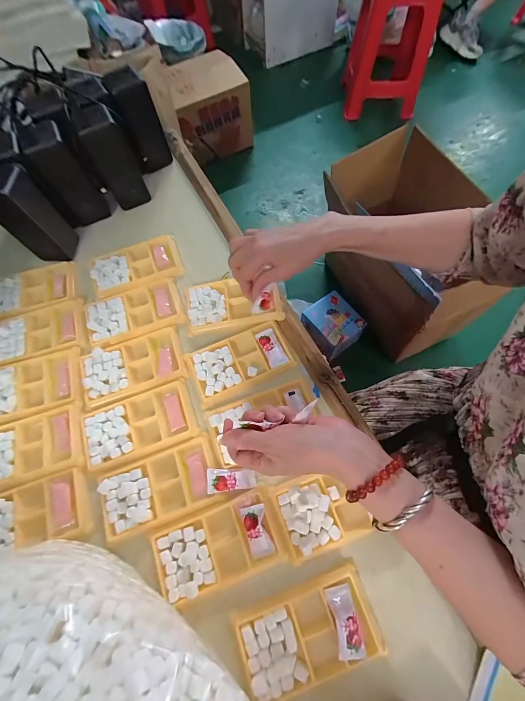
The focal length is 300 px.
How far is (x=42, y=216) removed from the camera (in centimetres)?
41.4

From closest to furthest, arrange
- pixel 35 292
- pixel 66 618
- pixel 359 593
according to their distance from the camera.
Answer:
pixel 66 618
pixel 359 593
pixel 35 292

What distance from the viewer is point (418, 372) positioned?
1.486 ft

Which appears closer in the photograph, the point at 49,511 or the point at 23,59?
the point at 49,511

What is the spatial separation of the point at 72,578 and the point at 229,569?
0.14m

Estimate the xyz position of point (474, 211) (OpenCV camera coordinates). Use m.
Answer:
(0.243, -0.159, 0.334)

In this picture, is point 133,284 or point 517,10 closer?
point 133,284

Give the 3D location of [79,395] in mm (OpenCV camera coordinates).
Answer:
(-236, 57, 386)

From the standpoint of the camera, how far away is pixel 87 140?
0.41 m

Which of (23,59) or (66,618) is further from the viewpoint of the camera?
(23,59)

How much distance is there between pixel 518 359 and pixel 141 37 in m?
1.83

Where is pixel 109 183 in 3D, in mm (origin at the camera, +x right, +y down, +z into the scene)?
(-239, -261, 464)

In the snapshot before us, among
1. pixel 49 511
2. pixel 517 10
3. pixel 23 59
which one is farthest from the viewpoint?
pixel 517 10

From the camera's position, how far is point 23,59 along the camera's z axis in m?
1.15

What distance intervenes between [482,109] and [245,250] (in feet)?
6.21

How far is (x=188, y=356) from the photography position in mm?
406

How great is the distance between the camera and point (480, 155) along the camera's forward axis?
1.38 meters

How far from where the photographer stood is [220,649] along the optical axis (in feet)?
0.96

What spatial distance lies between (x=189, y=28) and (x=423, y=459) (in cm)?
201.6

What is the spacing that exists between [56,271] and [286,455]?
453 mm

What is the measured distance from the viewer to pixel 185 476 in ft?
1.16

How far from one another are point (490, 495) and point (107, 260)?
54.1 centimetres

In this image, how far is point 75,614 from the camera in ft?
0.74
